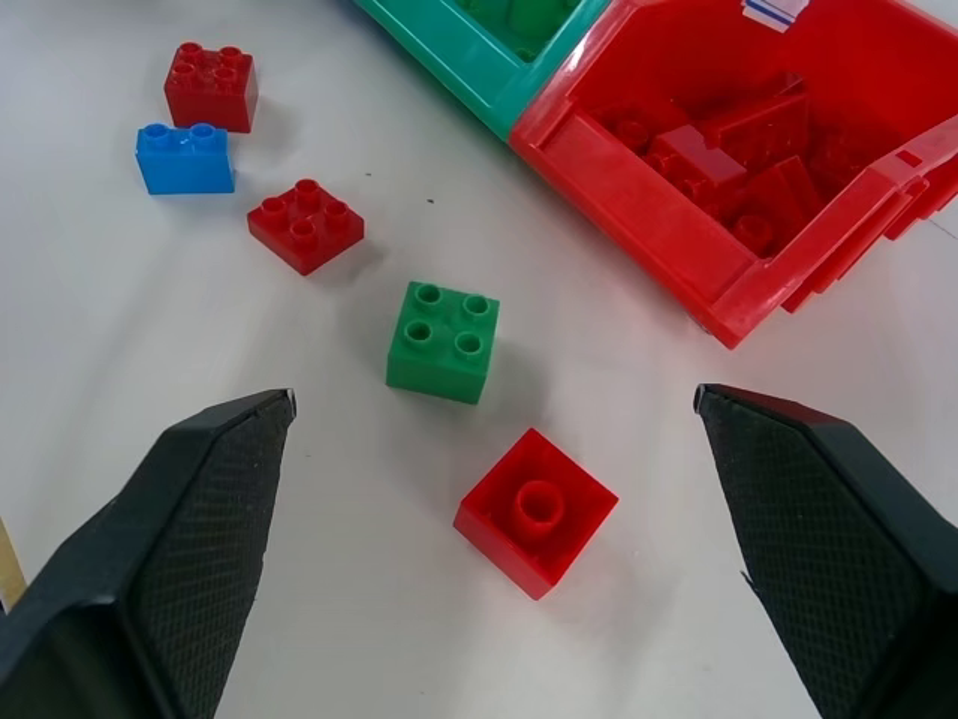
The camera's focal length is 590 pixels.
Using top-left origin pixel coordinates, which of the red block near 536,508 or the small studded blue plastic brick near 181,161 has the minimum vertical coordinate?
The small studded blue plastic brick
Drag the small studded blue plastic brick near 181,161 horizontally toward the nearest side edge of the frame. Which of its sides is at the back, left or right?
Right
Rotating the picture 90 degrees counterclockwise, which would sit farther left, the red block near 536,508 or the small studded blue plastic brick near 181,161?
The small studded blue plastic brick
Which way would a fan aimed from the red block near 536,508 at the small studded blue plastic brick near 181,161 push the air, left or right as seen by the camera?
Left
